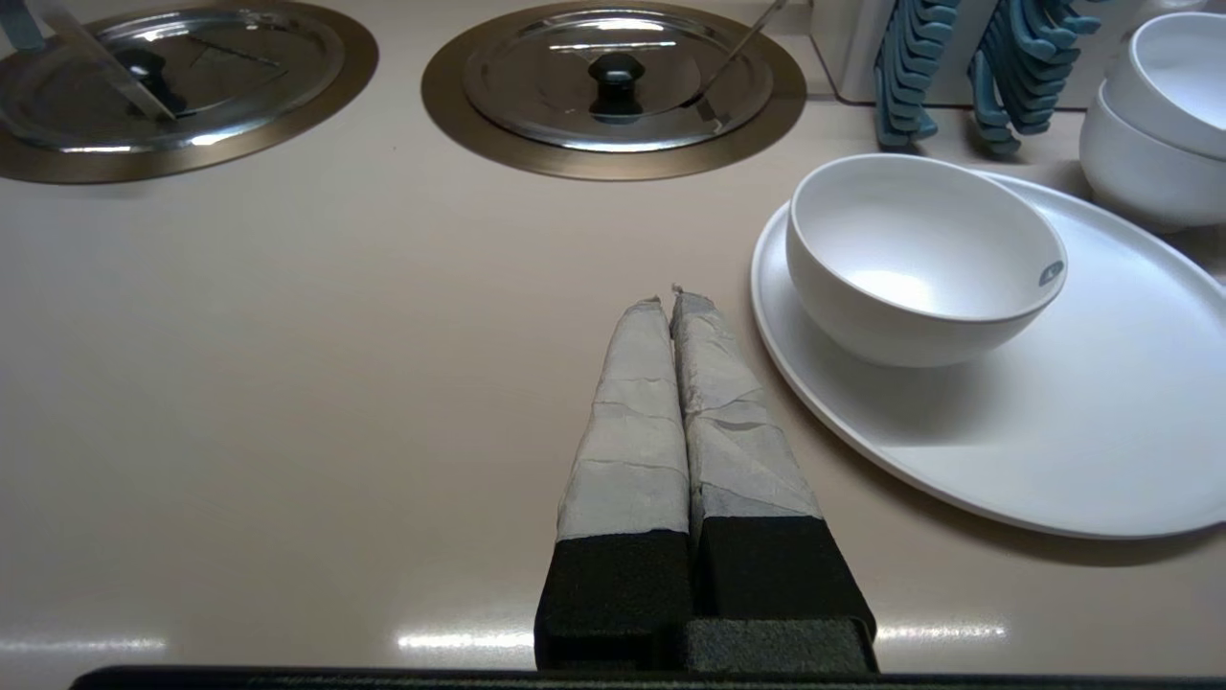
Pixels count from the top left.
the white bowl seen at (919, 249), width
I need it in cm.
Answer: 11.5 cm
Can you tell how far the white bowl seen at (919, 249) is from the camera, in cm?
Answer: 32.3 cm
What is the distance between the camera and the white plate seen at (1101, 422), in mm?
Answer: 288 mm
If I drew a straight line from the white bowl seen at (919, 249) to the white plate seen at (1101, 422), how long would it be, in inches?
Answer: 4.5 in
